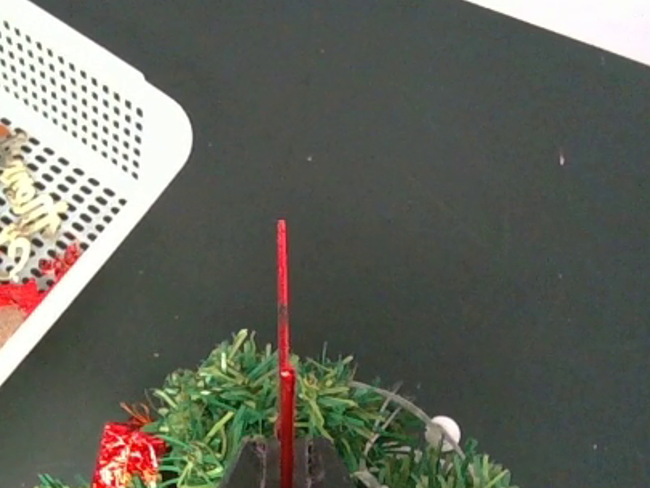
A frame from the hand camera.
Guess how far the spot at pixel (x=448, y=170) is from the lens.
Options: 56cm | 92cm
56cm
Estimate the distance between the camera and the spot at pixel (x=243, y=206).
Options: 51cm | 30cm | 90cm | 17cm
51cm
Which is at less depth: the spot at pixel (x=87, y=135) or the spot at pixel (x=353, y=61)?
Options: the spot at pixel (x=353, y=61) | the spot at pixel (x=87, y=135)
the spot at pixel (x=87, y=135)
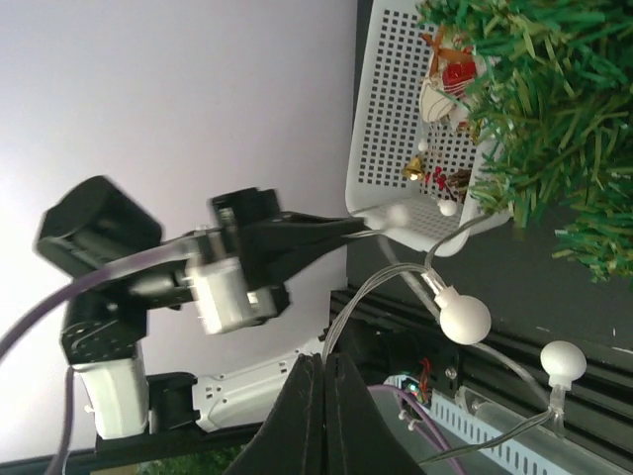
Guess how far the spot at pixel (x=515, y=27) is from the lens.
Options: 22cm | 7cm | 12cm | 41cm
12cm
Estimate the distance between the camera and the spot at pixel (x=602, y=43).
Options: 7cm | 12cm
12cm
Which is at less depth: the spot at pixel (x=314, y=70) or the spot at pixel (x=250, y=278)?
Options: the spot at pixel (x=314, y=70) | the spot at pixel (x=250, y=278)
the spot at pixel (x=250, y=278)
